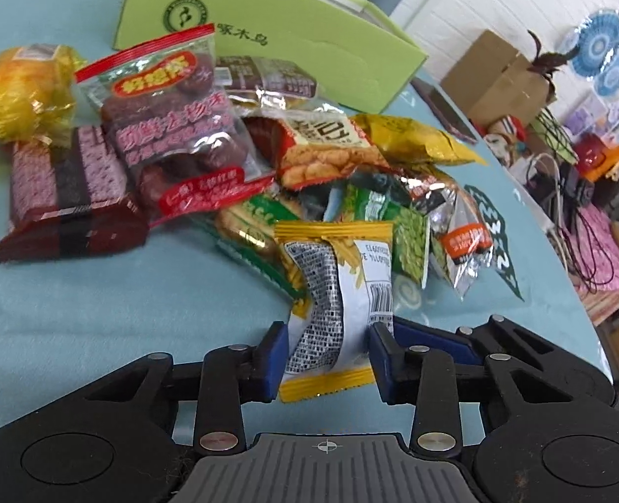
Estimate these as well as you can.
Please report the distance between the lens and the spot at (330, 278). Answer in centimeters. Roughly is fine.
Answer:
About 14cm.
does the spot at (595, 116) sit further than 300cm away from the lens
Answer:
No.
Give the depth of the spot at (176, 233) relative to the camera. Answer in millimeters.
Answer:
About 174mm.
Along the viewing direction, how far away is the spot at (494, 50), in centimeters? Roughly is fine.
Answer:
About 76cm.
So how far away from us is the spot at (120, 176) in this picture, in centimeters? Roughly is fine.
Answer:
About 14cm.
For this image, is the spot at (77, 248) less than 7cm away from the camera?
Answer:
No.
